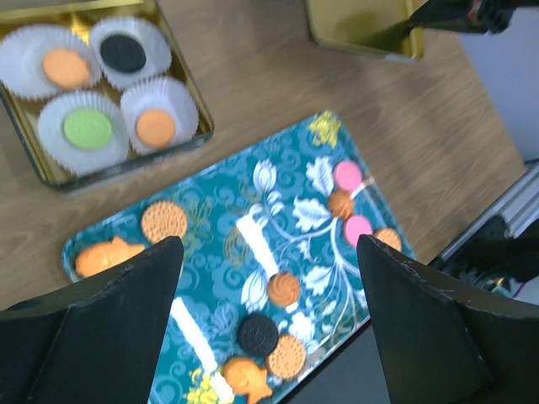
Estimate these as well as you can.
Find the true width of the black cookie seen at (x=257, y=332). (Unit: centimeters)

4.5 centimeters

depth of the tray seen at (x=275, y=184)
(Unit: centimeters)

42.3 centimeters

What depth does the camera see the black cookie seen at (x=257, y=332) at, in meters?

0.363 meters

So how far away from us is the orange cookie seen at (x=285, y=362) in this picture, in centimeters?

37.7 centimeters

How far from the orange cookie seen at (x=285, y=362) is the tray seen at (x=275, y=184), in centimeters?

21.2 centimeters

